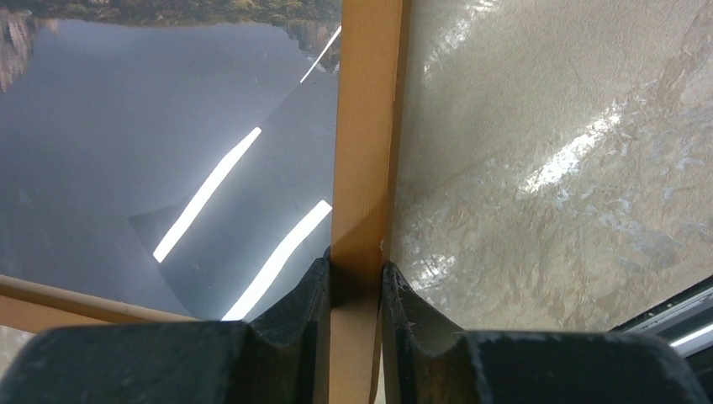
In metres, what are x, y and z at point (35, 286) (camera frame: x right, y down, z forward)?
(-0.197, 0.048, 0.217)

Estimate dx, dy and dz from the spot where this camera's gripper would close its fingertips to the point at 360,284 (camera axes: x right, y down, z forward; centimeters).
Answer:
(0.1, 0.3, -1.1)

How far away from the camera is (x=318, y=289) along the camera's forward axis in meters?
0.108

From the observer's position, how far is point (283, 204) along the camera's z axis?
0.178 metres

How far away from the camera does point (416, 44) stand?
15.4 cm

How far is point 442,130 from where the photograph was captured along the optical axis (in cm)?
16.2

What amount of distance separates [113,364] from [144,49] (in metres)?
0.178

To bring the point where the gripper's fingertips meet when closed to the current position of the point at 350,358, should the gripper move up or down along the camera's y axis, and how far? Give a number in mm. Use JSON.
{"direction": "down", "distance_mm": 35}

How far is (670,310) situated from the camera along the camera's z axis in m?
0.163

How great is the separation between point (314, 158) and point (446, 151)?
60 millimetres

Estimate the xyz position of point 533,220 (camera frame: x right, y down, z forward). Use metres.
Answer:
(0.077, 0.006, 0.165)

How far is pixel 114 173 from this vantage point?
0.196 metres

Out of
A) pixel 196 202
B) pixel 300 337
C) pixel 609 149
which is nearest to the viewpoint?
pixel 300 337

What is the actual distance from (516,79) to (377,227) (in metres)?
0.085

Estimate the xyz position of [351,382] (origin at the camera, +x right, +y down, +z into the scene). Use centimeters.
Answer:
(-0.5, 7.2, 15.0)

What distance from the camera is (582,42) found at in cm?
13.9

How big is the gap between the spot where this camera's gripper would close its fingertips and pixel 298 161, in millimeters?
59

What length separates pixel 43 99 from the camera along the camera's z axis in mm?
185

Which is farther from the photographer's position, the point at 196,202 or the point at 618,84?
the point at 196,202

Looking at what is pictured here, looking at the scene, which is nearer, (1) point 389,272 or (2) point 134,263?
(1) point 389,272

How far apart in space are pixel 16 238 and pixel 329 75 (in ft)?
0.700

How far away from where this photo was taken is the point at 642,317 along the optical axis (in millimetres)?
167

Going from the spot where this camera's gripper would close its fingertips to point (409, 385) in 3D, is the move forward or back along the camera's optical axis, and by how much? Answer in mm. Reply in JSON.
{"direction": "back", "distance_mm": 72}

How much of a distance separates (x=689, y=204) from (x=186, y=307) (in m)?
0.248

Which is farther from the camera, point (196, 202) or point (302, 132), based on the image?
point (196, 202)

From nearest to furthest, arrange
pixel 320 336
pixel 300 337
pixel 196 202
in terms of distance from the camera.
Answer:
pixel 300 337, pixel 320 336, pixel 196 202

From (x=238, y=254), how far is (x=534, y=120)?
155 mm
